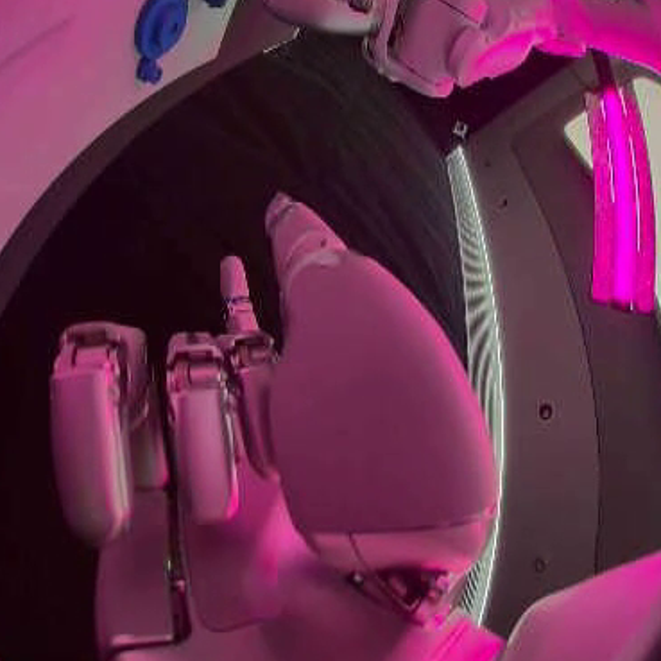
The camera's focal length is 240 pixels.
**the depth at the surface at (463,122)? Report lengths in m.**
~1.976 m.

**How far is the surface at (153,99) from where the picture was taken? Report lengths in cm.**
~18.9 cm.

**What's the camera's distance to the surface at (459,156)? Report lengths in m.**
~2.100 m.

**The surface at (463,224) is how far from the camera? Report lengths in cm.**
~182.4 cm.

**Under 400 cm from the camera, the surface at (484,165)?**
Yes.

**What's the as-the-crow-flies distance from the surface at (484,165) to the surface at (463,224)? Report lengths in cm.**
~56.6 cm.

